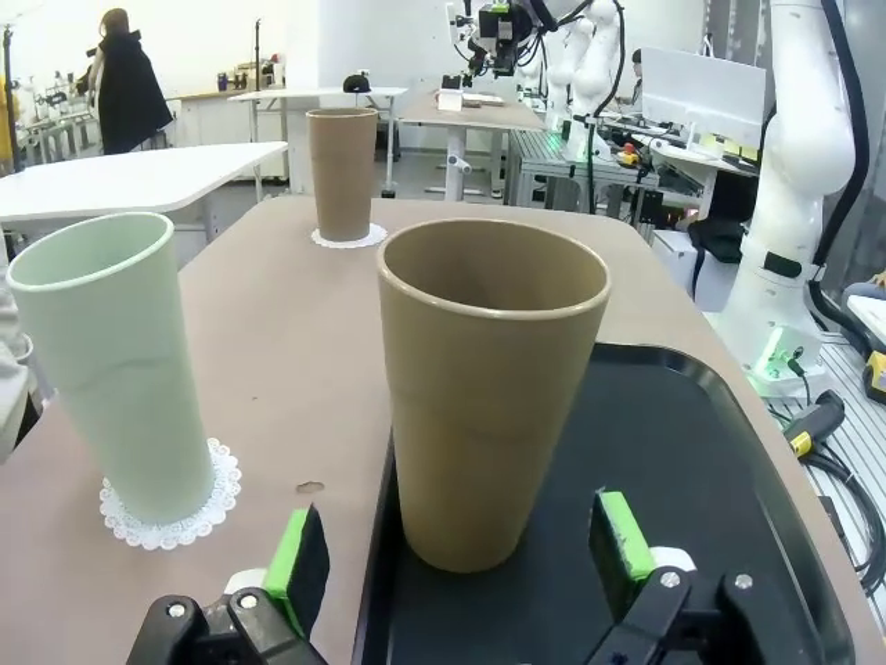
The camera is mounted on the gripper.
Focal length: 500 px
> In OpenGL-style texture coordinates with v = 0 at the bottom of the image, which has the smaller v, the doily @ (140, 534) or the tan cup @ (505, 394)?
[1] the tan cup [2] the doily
2
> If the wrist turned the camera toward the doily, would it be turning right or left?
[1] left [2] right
1
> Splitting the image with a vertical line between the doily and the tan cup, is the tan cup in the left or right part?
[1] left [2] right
2
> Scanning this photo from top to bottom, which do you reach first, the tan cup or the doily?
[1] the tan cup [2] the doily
1
